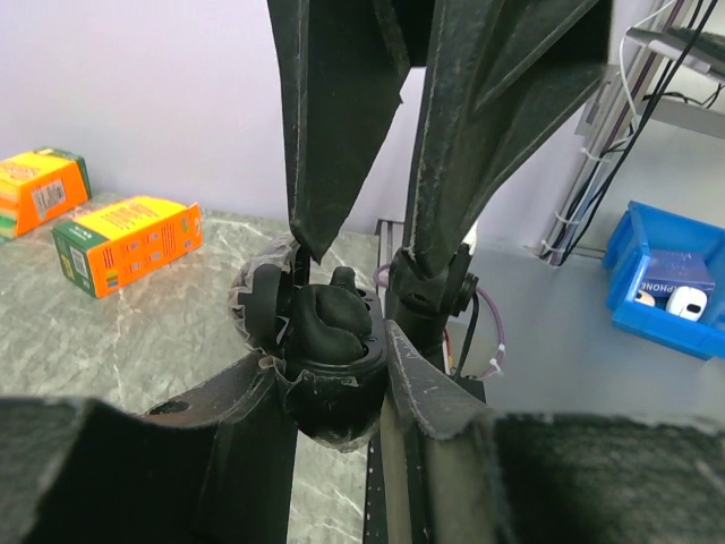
Given 300 mm, is the point at column 258, row 73 nearer the camera than that?
no
Given 200 mm, is the charging case at column 331, row 391 nearer the camera than that?
yes
Given 1000 mm, is the point at column 40, row 351 nearer the camera than that?
yes
Given 860 mm, is the point at column 531, row 317 nearer the camera than that?
yes
